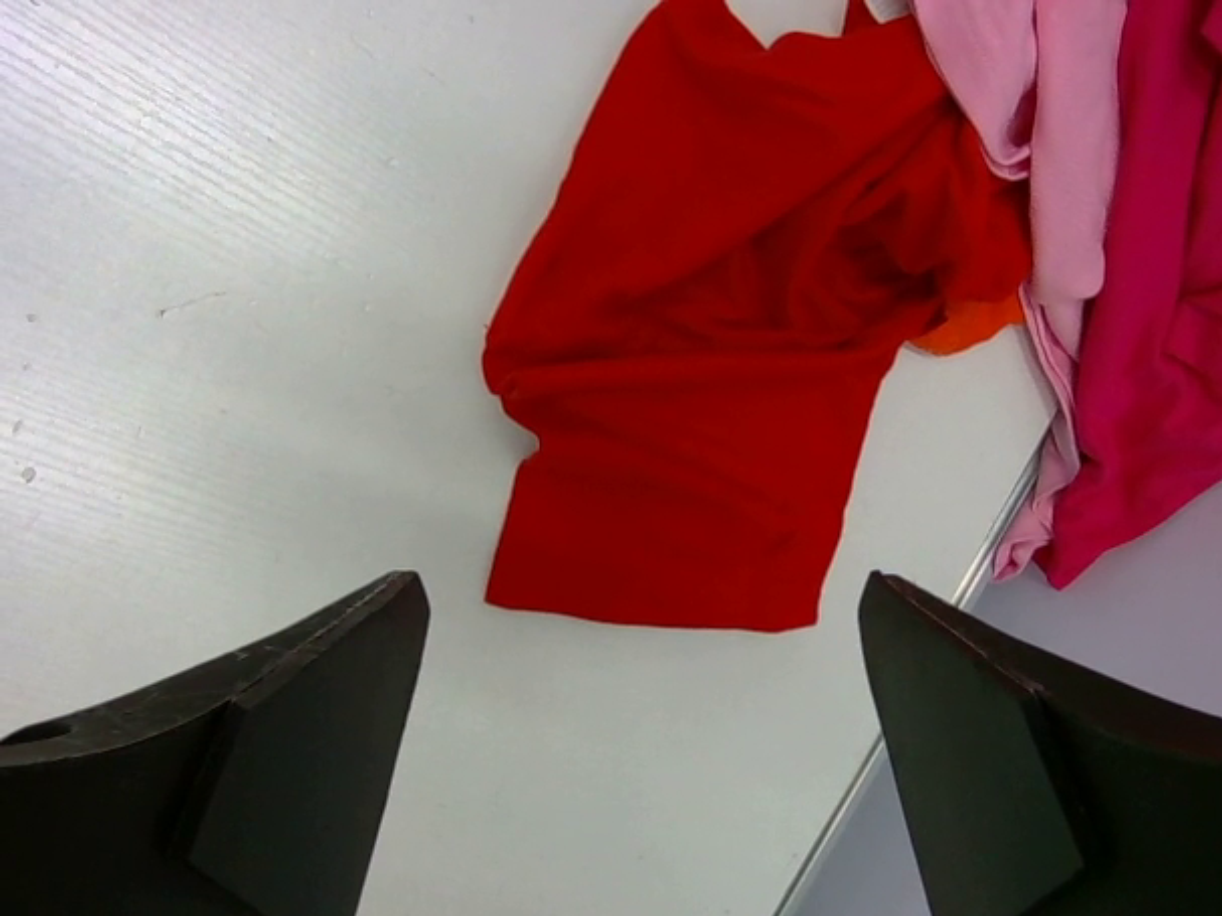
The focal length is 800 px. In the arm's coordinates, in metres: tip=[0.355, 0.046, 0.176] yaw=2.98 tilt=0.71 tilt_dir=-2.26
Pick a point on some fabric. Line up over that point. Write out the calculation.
Fabric: pixel (772, 216)
Going straight down, the gripper lands at: (465, 429)
Gap right in the picture ≈ 0.109 m
Gap up in the picture ≈ 0.077 m
Picture right, in the arm's axes = (cos(yaw), sin(yaw)) = (cos(2.98), sin(2.98)) = (-0.987, 0.161)
Picture up, in the arm's axes = (-sin(yaw), cos(yaw)) = (-0.161, -0.987)
Move = gap right × picture right + gap up × picture up = 0.109 × (-0.987, 0.161) + 0.077 × (-0.161, -0.987) = (-0.120, -0.058) m
New position = tip + move = (0.355, 0.046) + (-0.120, -0.058) = (0.235, -0.012) m
Length of the move = √((-0.120)² + (-0.058)²) = 0.133 m
Lined up before the move (within 0.02 m)? 0.133 ≥ 0.02, so no
